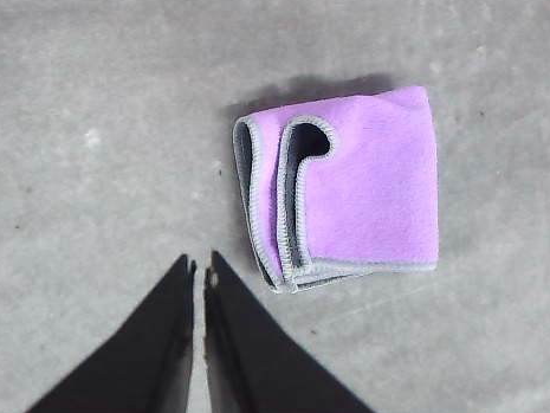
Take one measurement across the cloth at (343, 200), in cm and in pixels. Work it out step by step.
True span ~ 11.1 cm
Endpoints: (327, 99), (355, 274)
Span in pixels = sqrt((355 - 327)**2 + (274 - 99)**2) = 177 px
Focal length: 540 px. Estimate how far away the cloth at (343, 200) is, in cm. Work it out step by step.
Depth = focal length * true span / span in pixels = 540 * 11.1 / 177 = 33.9 cm
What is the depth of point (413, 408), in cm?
37.3
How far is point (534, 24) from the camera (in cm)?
43.0
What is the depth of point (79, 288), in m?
0.293
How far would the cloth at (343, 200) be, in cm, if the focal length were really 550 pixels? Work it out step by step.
Depth = focal length * true span / span in pixels = 550 * 11.1 / 177 = 34.5 cm
